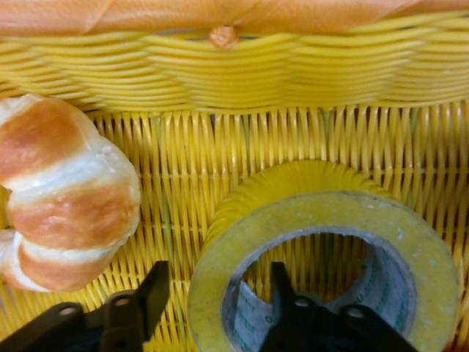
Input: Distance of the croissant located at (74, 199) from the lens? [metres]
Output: 0.113 metres.
